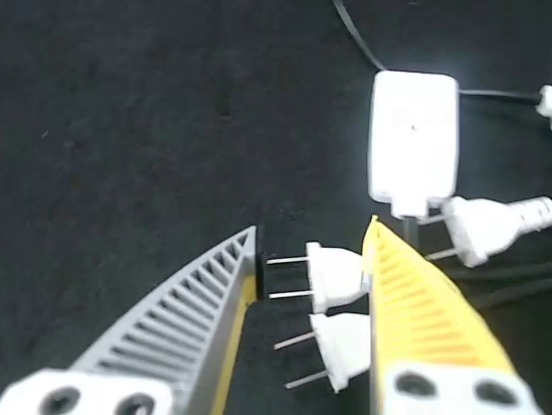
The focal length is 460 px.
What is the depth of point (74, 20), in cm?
21.9
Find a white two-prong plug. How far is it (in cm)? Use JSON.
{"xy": [336, 276], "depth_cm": 15.5}
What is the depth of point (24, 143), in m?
0.195
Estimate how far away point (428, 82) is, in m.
0.172
